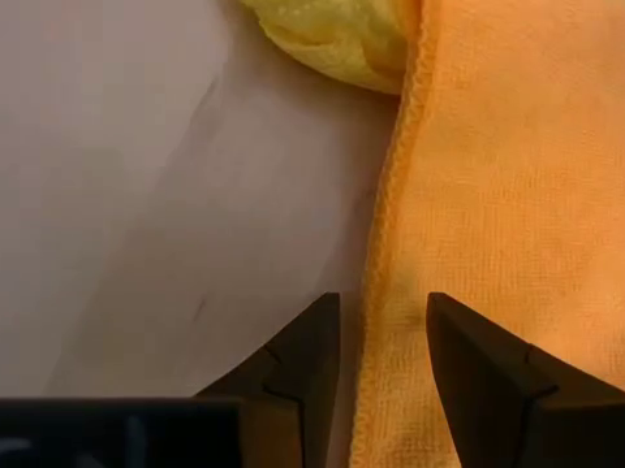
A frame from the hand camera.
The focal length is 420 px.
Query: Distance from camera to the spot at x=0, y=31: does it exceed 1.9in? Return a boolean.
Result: True
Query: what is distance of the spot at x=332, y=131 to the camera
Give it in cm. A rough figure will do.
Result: 11cm
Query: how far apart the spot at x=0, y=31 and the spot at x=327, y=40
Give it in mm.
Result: 71mm
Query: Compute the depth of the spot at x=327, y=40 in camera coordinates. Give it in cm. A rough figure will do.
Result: 11cm
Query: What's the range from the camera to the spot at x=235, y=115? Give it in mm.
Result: 108mm
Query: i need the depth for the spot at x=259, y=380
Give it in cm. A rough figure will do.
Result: 6cm
